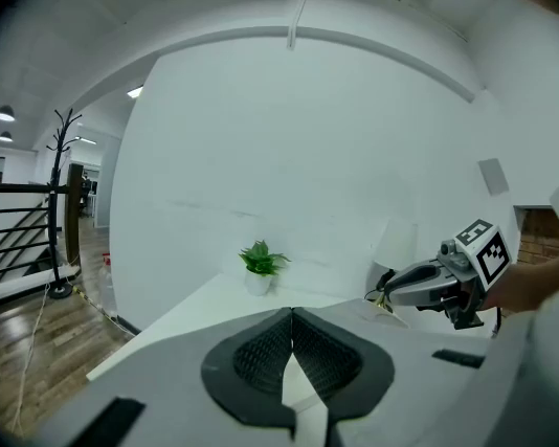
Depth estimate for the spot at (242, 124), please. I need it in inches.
about 26.5 inches

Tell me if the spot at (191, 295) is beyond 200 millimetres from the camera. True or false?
true

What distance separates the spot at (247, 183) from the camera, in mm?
about 682 millimetres

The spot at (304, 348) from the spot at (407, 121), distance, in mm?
about 986 millimetres

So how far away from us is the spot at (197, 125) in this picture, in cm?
about 70.3 centimetres

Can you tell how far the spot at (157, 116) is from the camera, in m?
about 0.736 metres

